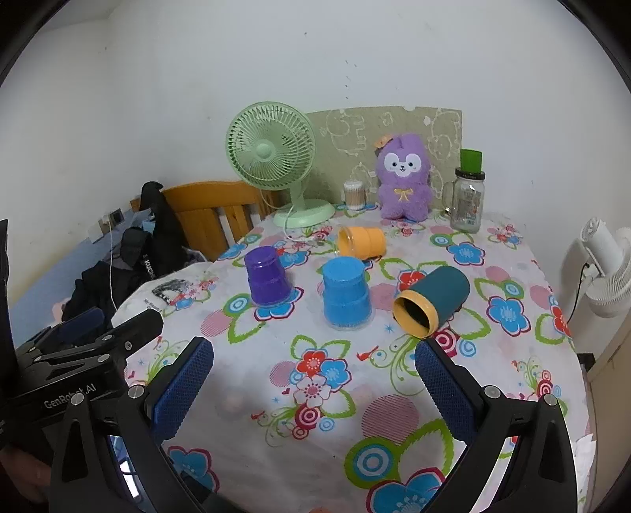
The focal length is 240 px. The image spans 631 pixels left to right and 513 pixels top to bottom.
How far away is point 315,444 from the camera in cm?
19.4

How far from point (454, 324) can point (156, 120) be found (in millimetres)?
1223

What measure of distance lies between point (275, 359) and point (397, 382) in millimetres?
152

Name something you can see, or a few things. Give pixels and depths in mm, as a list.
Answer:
- purple cup (268, 276): 355 mm
- blue cup (346, 292): 286 mm
- orange cup (361, 242): 401 mm

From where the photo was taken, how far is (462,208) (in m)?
0.451

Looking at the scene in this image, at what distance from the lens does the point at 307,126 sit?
1.464 feet

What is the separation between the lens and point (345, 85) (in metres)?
0.504

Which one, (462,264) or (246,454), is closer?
(246,454)

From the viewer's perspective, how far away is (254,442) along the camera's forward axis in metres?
0.200

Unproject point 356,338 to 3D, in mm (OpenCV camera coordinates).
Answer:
(55, 88, 301)

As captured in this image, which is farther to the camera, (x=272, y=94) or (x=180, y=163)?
(x=180, y=163)

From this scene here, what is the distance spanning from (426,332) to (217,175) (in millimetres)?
850

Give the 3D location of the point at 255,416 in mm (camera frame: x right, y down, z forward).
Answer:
(-65, 161, 228)

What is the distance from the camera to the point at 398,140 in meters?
0.522

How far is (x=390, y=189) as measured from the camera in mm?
541

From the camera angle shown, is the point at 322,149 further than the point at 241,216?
No

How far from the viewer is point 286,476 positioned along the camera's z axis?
167mm

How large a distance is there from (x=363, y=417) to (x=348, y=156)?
24.65 inches
